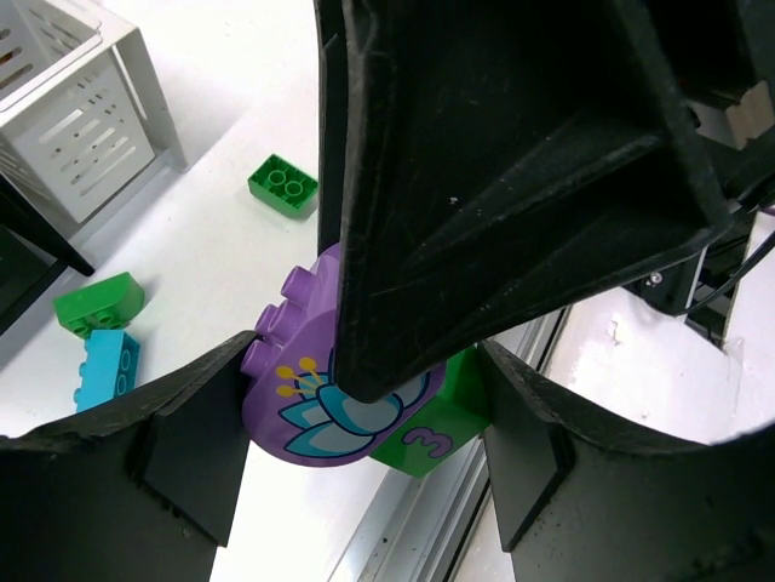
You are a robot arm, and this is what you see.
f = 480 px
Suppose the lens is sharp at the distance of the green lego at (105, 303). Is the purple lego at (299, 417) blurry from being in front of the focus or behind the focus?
in front of the focus
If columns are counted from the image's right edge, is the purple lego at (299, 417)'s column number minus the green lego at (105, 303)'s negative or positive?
negative
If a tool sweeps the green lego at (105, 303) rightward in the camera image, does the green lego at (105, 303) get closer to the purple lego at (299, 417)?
yes
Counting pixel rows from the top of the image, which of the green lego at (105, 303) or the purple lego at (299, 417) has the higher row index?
the purple lego
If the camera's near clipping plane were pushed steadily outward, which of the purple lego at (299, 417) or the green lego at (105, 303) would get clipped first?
the purple lego
